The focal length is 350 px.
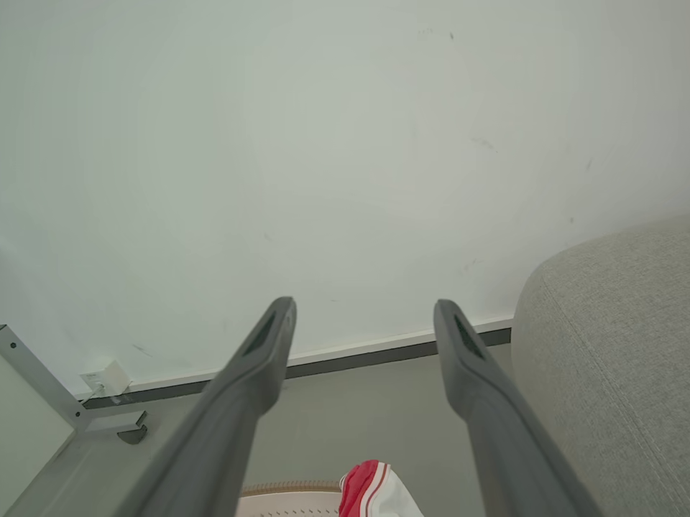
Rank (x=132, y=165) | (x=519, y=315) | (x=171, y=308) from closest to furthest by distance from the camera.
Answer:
1. (x=519, y=315)
2. (x=132, y=165)
3. (x=171, y=308)

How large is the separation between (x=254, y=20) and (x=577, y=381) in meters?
0.632

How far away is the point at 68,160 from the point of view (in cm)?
70.8

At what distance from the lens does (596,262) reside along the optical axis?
356mm

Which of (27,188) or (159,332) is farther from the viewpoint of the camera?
(159,332)

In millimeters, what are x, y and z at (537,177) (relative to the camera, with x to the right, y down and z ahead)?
(330, -139, 591)

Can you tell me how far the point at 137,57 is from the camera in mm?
603

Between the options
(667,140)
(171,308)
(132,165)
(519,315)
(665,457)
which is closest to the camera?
(665,457)

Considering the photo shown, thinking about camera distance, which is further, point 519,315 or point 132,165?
point 132,165

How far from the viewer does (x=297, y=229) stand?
702 millimetres

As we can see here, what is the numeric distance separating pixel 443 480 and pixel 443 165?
0.530 metres

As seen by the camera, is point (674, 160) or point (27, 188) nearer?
point (674, 160)

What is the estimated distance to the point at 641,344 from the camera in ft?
0.833

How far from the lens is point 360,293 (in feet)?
2.468

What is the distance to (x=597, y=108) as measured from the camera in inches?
20.90

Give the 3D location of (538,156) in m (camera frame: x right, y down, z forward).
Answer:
(0.321, -0.171, 0.576)

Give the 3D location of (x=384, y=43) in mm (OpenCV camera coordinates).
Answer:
(58, -320, 541)

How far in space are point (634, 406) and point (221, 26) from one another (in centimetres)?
69.2

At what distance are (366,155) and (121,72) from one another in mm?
429

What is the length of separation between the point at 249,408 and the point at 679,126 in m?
0.747

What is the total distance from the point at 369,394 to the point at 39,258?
2.671 ft

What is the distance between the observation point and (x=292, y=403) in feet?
2.686

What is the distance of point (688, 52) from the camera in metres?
0.476
